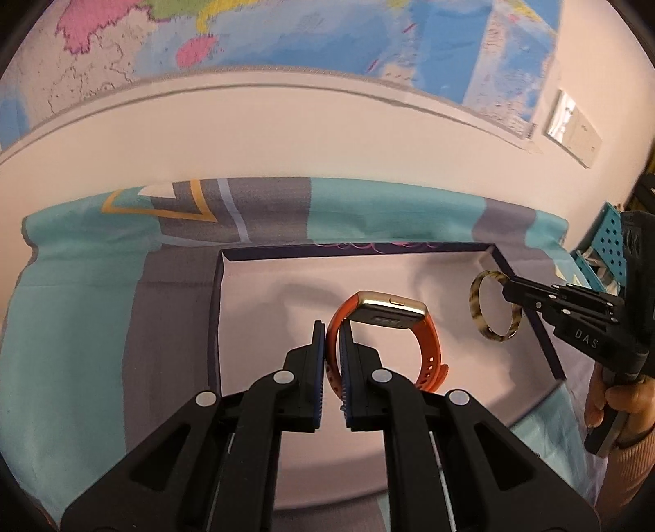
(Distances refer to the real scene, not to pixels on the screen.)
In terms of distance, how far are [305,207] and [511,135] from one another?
29.9cm

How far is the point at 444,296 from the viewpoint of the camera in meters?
0.229

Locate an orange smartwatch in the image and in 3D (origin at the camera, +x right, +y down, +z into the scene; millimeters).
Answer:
(426, 340), at (54, 43, 128)

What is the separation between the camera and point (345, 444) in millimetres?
133

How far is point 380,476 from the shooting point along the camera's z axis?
0.119 metres

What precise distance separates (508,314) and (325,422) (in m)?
0.226

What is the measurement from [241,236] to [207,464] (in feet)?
0.810

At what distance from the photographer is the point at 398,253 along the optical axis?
23.2 centimetres

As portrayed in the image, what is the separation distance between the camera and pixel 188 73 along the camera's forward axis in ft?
0.479

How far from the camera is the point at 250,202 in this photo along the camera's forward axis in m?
0.237

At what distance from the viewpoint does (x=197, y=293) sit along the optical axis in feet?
0.614

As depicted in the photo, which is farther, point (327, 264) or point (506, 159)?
point (506, 159)

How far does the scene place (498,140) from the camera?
0.825 ft

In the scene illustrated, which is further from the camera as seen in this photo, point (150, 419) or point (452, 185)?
point (452, 185)

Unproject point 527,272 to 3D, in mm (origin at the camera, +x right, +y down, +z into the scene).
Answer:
(283, 13, 280)

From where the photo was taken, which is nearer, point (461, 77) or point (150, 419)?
point (150, 419)

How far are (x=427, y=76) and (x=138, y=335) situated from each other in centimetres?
35.0

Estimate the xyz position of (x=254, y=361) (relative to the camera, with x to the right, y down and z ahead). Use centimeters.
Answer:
(-5.2, 6.9, 16.0)
